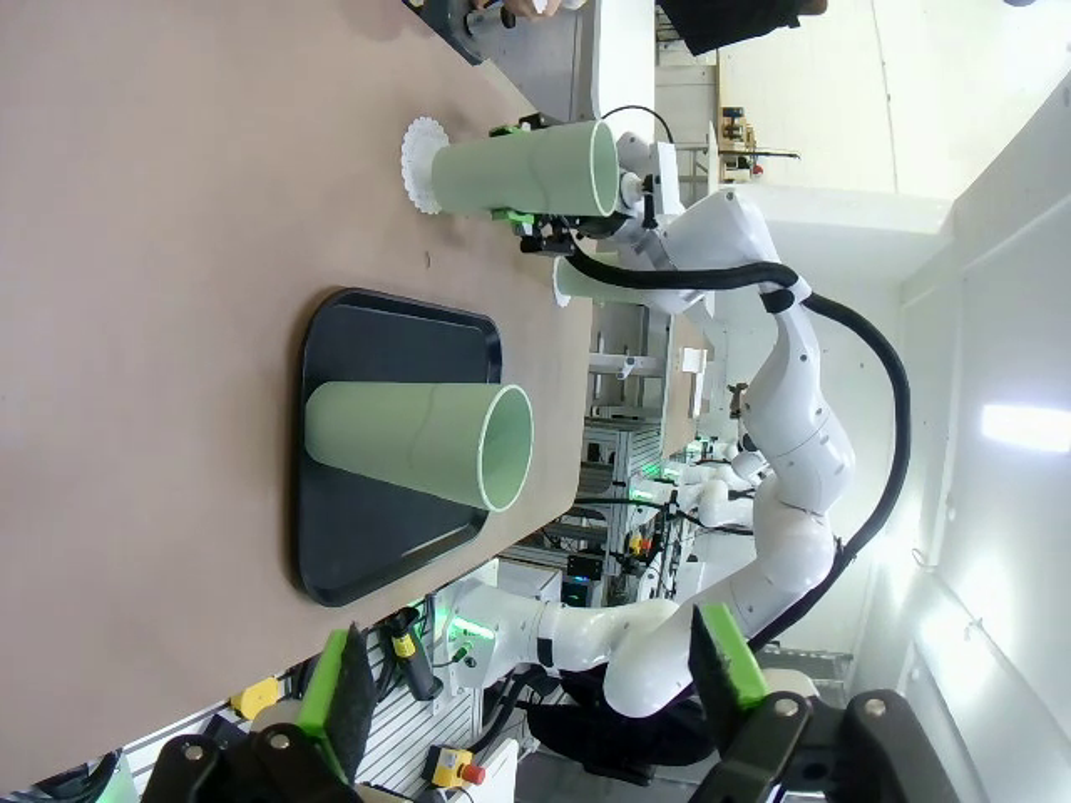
Width across the cup at (447, 442), please. [inches] -> About 2.8 in.
Estimate the physical length of the cup at (447, 442) from the picture. [inches] -> About 6.7 in.
